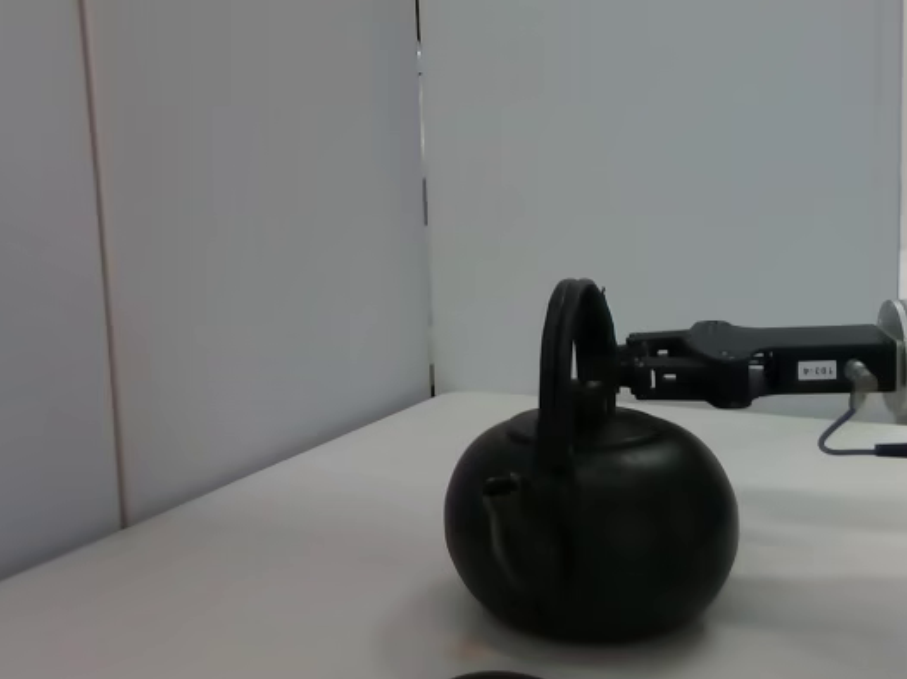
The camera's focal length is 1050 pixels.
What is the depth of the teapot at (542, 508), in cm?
47.4
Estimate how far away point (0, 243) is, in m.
0.566
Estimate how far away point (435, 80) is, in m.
0.952
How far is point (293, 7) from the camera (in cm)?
78.4
